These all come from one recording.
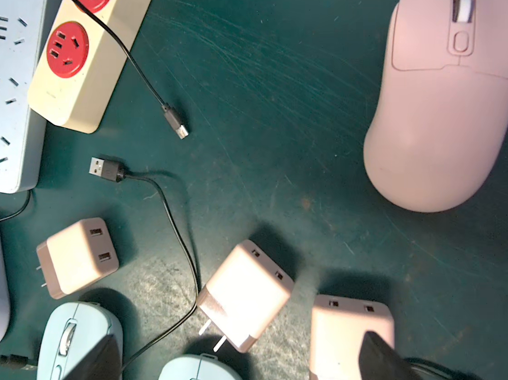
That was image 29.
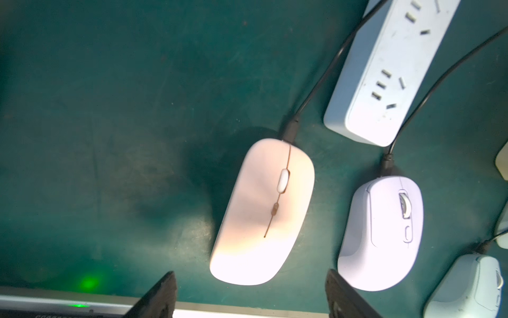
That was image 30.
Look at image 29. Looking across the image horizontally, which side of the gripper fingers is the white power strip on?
left
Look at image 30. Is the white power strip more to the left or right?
right
